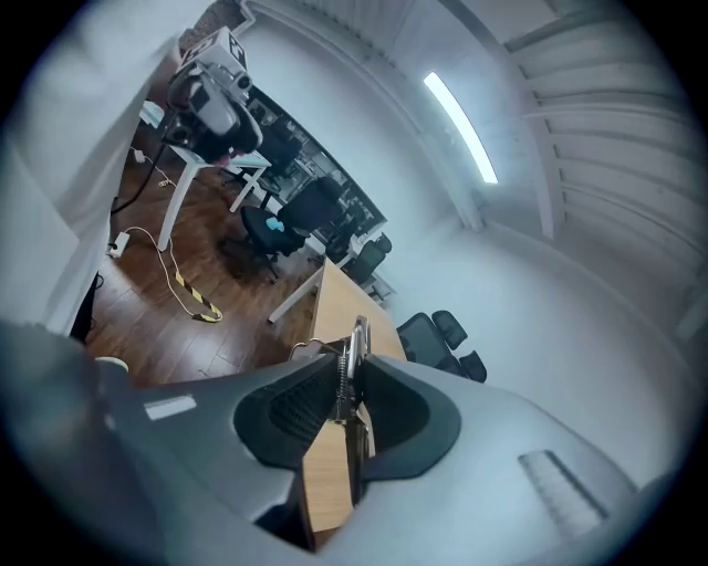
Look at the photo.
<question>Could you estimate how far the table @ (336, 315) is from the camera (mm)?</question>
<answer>About 677 mm.</answer>
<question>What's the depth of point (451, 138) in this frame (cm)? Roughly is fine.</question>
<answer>About 122 cm.</answer>
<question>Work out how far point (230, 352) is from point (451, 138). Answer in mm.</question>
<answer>About 2504 mm.</answer>
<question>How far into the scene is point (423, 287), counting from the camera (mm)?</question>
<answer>About 2043 mm.</answer>
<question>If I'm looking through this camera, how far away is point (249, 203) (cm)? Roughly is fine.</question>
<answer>About 177 cm.</answer>
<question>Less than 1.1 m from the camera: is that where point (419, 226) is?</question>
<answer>No.</answer>
